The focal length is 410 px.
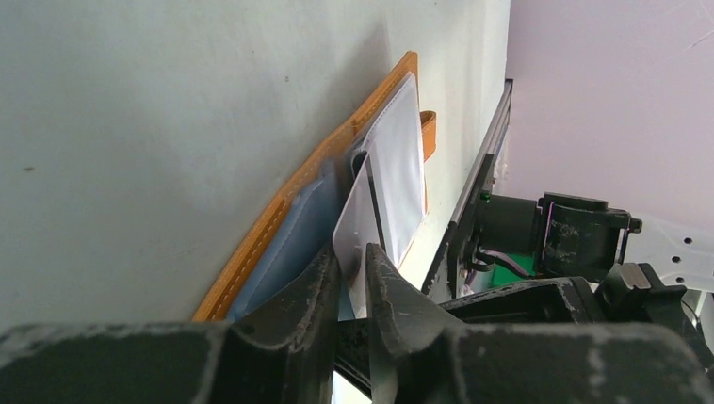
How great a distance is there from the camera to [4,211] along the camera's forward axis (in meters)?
0.061

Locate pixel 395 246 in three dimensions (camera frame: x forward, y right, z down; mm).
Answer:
(190, 18, 21)

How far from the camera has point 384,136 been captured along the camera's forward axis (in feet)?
0.530

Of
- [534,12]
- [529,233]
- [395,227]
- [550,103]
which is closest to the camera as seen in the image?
[395,227]

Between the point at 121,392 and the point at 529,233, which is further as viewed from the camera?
the point at 529,233

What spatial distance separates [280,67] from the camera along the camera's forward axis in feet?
0.381

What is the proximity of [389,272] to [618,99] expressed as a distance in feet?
2.155

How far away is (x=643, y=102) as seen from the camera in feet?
1.961

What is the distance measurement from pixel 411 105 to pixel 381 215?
53 mm

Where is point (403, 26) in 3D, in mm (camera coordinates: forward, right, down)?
(199, 23, -86)

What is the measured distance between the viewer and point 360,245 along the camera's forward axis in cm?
15.2

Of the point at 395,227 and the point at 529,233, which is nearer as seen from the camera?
the point at 395,227

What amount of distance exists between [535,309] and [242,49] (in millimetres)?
123

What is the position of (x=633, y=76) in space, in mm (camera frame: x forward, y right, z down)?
(585, 402, -182)

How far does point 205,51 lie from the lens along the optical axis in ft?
0.299

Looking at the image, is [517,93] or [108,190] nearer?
[108,190]

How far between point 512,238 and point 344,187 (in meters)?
0.323

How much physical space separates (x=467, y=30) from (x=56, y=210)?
1.065 feet

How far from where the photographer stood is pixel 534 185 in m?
0.754

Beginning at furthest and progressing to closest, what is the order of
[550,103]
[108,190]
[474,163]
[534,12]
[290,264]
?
[550,103] > [534,12] > [474,163] > [290,264] > [108,190]

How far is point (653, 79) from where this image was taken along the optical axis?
57.7cm

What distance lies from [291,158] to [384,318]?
6.6 cm

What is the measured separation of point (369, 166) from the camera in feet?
0.497
